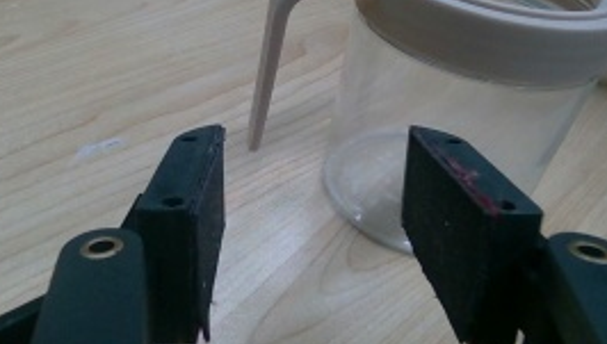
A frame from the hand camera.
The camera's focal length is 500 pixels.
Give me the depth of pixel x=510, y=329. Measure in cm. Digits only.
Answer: 8.1
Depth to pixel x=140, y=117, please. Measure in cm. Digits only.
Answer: 22.2
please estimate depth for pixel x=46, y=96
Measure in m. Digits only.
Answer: 0.224
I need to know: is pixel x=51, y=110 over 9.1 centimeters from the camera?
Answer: Yes.
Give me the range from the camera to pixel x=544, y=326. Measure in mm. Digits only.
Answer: 72
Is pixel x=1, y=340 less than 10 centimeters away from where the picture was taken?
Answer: Yes.
